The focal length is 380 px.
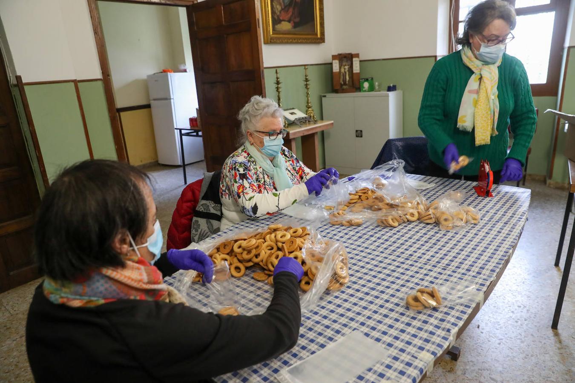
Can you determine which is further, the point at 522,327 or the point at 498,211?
the point at 522,327

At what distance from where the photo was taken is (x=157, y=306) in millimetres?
761

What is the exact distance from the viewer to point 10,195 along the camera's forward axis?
280cm

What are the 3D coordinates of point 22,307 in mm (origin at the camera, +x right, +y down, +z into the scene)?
(-1802, 789, 2607)

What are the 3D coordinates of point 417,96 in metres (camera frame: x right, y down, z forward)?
(1.62, -1.18, 4.80)

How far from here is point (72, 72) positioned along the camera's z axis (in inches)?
120

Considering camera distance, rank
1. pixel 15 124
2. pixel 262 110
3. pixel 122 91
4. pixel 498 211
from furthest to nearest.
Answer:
pixel 122 91, pixel 15 124, pixel 262 110, pixel 498 211

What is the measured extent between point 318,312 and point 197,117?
475cm

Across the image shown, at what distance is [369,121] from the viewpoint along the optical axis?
484 cm

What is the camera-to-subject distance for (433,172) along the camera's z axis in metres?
2.33

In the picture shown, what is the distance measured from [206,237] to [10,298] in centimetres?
188

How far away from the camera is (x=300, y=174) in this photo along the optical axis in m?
2.22

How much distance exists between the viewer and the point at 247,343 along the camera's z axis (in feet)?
2.58

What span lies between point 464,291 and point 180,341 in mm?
798

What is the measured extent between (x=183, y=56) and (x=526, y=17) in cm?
493

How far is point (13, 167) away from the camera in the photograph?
278 cm

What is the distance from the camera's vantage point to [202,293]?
3.91ft

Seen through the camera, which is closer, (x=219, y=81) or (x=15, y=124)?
(x=15, y=124)

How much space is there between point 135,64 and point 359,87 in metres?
3.65

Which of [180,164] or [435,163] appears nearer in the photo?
[435,163]

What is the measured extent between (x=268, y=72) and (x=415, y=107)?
6.27ft

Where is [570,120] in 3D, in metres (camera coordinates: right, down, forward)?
(1.57, -0.40, 2.13)

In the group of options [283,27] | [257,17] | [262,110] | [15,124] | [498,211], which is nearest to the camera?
[498,211]
